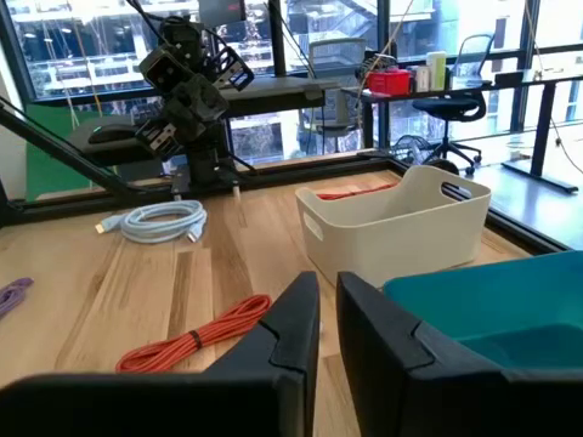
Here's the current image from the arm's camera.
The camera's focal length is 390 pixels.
Q1. Give the depth of the point at <327, 339> relative to the camera. Give it in cm. Digits only.
A1. 34.7

Q2. Give the depth of the point at <579, 350> relative to the camera. Give it in cm. Digits only.
A2. 30.5

Q3. Give the depth of the point at <479, 154> relative to the camera. Give it in cm. Digits only.
A3. 352.8

Q4. Give the depth of the point at <357, 62> relative to the camera. Give it in cm. Digits only.
A4. 310.5

Q5. Give the depth of the point at <555, 157> relative to the camera. Give it in cm. Digits only.
A5. 338.1

Q6. Give the depth of the point at <139, 261> relative to the camera. Give it in cm. Digits only.
A6. 51.7

Q7. I want to know how far the point at <290, 344> is from the camera. Give it in cm. Digits only.
A7. 6.6

